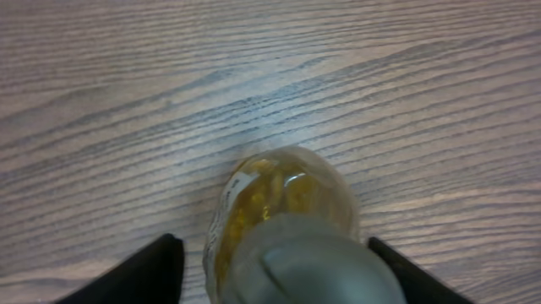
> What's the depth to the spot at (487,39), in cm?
Approximately 22.1 cm.
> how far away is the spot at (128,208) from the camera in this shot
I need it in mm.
193 mm, roughly.
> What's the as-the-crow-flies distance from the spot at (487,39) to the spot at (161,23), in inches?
Somewhere around 10.1 in.
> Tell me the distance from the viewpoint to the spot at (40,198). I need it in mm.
188 mm.
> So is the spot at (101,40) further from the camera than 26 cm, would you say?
no
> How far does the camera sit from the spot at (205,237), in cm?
19.6 cm, roughly.
